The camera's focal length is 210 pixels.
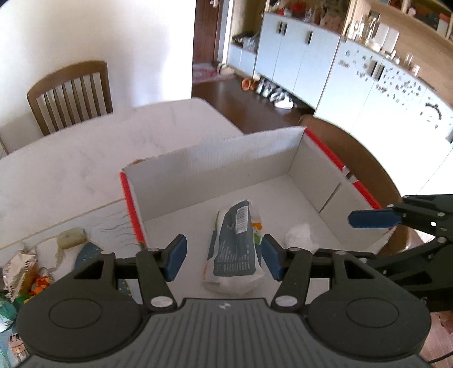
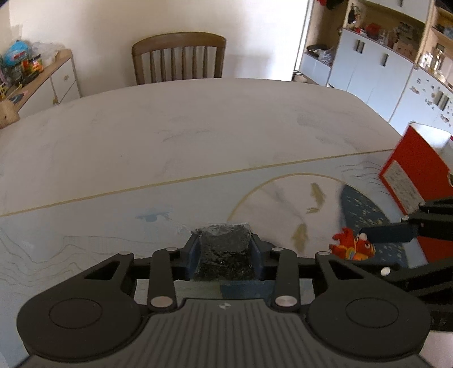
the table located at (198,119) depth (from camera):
33 cm.
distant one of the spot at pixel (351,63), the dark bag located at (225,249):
The spot at pixel (351,63).
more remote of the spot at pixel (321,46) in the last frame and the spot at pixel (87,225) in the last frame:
The spot at pixel (321,46) in the last frame.
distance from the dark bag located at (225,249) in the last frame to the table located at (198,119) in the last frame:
25 cm.
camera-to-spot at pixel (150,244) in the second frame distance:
19 cm.
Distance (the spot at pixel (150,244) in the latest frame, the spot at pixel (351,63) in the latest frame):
261 cm.
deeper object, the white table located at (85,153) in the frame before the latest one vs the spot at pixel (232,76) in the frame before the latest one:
The spot at pixel (232,76) in the frame before the latest one.
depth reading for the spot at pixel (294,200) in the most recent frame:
24 cm.
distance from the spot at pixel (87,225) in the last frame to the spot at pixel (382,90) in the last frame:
240 cm.
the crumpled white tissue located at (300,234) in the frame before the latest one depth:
29 cm.
